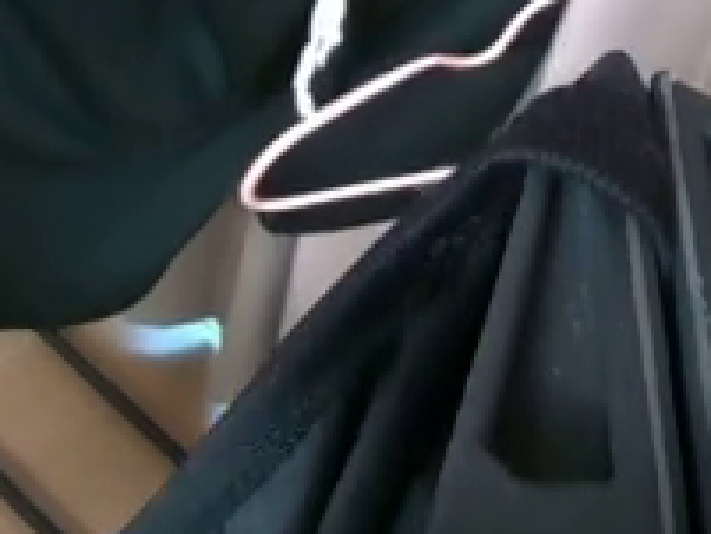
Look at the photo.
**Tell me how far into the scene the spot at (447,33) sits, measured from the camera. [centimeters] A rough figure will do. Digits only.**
82

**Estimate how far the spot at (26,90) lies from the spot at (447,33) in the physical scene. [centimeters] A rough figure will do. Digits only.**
28

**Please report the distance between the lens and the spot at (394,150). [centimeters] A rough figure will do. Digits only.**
90

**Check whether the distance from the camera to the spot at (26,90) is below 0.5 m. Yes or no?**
no

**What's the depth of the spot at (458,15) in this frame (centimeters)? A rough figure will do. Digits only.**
81

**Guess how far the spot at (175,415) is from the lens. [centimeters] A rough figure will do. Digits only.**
156

